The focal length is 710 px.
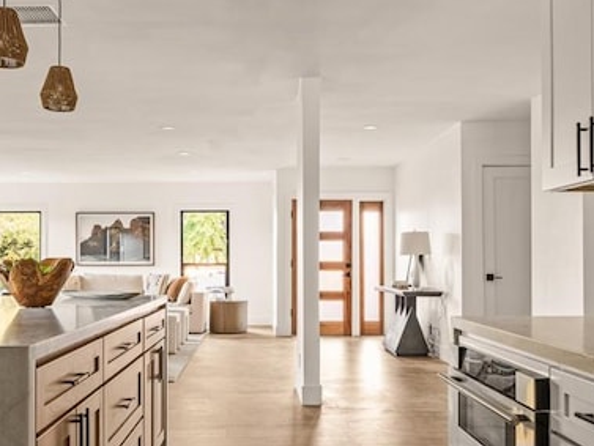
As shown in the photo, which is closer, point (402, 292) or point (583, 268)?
point (583, 268)

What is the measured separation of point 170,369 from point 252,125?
8.38 ft

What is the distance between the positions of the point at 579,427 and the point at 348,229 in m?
8.60

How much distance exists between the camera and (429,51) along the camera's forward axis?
473 cm

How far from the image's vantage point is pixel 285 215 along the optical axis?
10386mm

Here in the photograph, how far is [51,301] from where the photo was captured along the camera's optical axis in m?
2.76

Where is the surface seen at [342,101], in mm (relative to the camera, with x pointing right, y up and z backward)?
(381, 1025, -6141)

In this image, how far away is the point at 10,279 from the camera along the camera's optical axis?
272 centimetres

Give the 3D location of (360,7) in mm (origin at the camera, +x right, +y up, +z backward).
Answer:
(330, 1146, -3882)

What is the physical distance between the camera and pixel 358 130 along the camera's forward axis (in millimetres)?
7443

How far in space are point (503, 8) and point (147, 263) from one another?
8.89 m

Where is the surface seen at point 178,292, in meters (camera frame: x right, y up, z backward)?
(-1.65, -0.97, -9.82)

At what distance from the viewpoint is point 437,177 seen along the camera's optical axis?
8.09 m

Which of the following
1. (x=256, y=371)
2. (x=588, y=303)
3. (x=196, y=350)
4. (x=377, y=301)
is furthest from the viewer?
(x=377, y=301)

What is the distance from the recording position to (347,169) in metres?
10.3

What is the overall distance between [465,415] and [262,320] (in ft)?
31.3

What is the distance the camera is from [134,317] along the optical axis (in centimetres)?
287

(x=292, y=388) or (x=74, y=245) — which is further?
(x=74, y=245)

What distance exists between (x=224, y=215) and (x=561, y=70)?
9.72 m

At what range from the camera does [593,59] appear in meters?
2.27

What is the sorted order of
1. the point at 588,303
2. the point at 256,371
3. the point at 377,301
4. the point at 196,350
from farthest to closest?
the point at 377,301
the point at 196,350
the point at 256,371
the point at 588,303

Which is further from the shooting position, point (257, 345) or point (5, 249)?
point (5, 249)

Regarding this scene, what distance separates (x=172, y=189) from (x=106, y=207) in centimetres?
117
